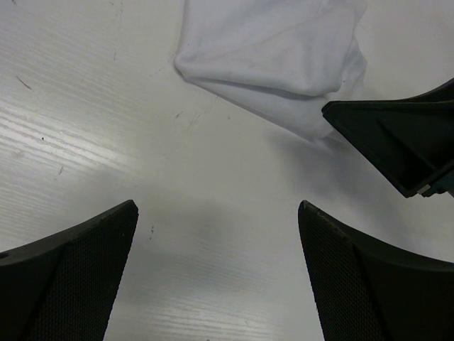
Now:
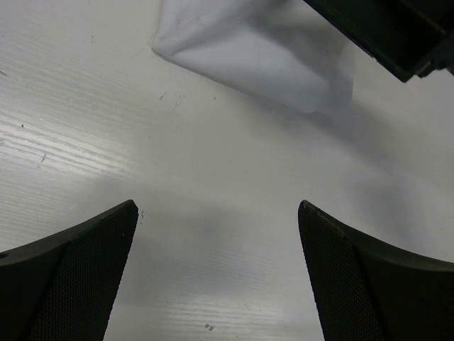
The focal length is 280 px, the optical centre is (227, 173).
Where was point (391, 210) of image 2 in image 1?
[390, 234]
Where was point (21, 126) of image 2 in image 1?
[41, 138]
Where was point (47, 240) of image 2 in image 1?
on the gripper
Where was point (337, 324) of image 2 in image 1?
on the gripper
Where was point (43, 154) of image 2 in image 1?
[61, 167]
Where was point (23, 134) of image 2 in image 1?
[42, 147]
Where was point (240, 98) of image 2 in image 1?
[253, 119]
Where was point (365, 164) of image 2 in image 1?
[368, 188]
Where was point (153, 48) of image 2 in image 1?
[174, 66]
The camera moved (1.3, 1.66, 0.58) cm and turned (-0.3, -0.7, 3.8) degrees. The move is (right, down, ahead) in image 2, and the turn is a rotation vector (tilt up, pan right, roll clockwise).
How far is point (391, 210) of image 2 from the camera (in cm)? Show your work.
Same point in image 1: (390, 234)
Lens distortion: small
Without the rotation = (390, 234) rotated by (0.3, 0.7, -3.8) degrees = (398, 222)
Parallax in y = 222 − 210 = 12 px
Pixels from centre = 222 − 173 = 49 px
Depth = (focal length × move down − pixels from centre × move ahead) ÷ parallax = (280 × 1.66 − 49 × 0.58) ÷ 12 = (464.8 − 28.42) ÷ 12 = 436.38 ÷ 12 = 36.4 cm
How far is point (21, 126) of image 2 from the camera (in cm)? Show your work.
Same point in image 1: (41, 138)
Lens distortion: small
Without the rotation = (41, 138) rotated by (0.3, 0.7, -3.8) degrees = (44, 149)
Parallax in x = 44 − 21 = 23 px
Pixels from centre = 44 − 227 = -183 px
Depth = (focal length × move right − pixels from centre × move ahead) ÷ parallax = (280 × 1.3 − (-183) × 0.58) ÷ 23 = (364 − (-106.14)) ÷ 23 = 470.14 ÷ 23 = 20.4 cm
